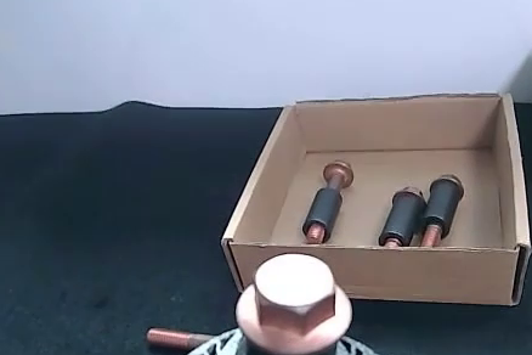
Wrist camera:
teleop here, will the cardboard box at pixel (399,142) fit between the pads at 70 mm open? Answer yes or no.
No.
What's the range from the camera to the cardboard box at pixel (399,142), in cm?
Around 39.9 cm.
